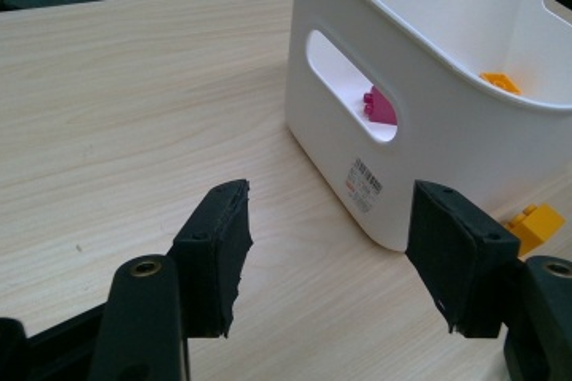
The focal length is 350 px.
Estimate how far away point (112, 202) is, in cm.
24.0
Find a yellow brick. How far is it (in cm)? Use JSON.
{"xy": [534, 227], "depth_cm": 23.9}
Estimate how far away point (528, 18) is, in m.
0.32
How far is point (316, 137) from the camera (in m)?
0.25
